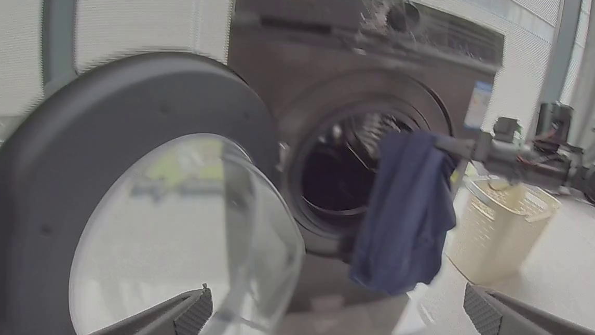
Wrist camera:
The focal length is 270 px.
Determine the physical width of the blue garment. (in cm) about 16.7 cm
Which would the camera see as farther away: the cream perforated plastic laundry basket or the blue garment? the cream perforated plastic laundry basket
